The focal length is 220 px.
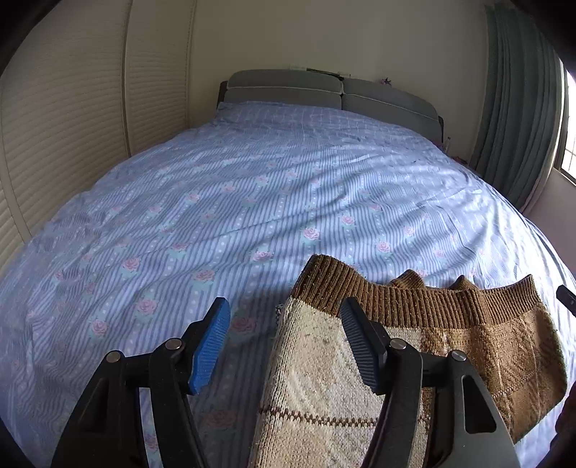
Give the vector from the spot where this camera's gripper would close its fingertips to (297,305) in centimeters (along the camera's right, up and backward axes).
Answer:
(1.0, -1.2, -3.7)

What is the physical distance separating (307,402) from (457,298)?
18.6 centimetres

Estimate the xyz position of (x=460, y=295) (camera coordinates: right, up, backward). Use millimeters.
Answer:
(192, -55, -182)

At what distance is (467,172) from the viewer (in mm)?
906

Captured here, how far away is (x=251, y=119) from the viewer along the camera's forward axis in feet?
3.498

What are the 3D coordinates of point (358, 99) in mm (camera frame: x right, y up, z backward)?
(557, 1106, -1358)

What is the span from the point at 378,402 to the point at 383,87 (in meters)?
1.988

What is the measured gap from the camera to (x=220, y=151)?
0.552 metres

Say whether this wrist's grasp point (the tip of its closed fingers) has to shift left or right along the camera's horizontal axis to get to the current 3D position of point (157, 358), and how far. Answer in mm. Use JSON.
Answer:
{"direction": "left", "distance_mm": 46}

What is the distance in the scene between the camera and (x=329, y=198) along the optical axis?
366 mm

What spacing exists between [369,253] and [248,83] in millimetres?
1723

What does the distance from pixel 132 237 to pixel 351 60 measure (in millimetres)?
2072

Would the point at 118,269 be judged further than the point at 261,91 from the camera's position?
No

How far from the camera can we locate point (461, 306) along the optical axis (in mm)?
171

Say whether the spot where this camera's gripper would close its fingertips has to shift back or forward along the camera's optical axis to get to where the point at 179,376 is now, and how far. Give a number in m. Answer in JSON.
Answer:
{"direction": "back", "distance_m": 0.071}

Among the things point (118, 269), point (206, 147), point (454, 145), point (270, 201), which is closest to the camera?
point (118, 269)

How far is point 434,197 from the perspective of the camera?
43.7 cm

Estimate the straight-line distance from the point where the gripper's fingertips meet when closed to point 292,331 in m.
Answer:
0.034

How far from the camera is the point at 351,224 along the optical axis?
30.4 cm

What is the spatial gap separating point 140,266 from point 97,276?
70 mm

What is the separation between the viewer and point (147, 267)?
224 mm

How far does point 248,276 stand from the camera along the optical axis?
0.223 meters

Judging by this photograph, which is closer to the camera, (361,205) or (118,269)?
(118,269)

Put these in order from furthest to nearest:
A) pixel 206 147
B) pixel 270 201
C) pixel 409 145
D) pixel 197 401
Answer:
pixel 409 145 > pixel 206 147 > pixel 270 201 > pixel 197 401

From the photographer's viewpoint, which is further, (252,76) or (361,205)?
(252,76)

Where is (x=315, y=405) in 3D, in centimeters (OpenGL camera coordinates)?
(2.0, -10.5, -11.7)

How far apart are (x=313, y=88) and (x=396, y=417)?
1812 millimetres
